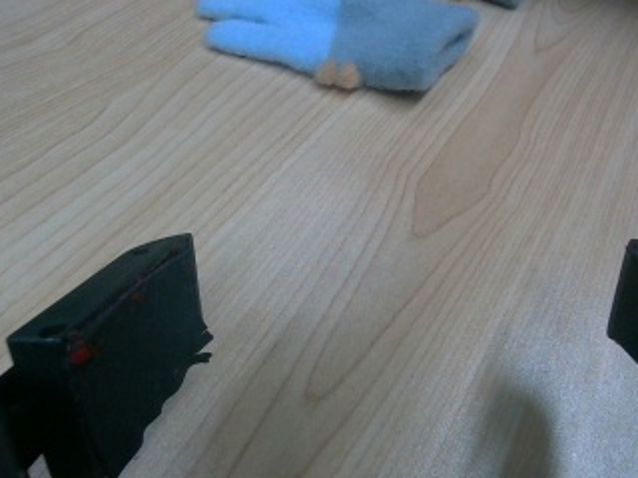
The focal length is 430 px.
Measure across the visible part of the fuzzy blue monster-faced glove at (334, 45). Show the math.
Physical size ≈ 11.3 cm
Opposite edges: (210, 45), (467, 45)
Apparent size = 467 − 210 = 257 px
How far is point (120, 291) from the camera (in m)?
0.064
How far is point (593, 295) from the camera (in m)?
0.128
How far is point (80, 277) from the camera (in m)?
0.123
